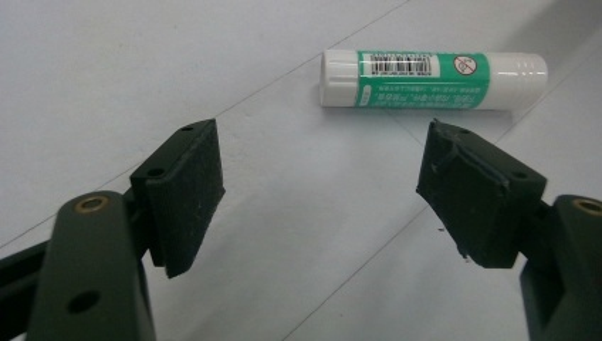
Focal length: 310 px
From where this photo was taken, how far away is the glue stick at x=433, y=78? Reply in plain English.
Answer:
5.1 in from the camera.
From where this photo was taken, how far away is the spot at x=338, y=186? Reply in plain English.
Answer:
5.3 in from the camera.
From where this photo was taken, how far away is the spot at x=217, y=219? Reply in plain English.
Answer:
5.0 in from the camera.
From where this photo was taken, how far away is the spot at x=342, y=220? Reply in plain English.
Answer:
5.0 in from the camera.
